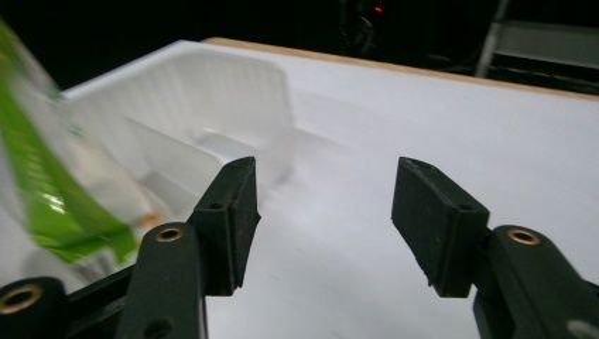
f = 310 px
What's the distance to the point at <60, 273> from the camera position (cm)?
22.4cm
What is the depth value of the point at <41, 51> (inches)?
33.8in
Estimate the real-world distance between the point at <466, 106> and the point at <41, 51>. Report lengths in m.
1.079m
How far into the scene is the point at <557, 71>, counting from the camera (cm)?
146.9cm
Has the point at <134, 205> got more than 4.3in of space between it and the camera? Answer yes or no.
Yes
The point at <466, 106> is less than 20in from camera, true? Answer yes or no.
Yes
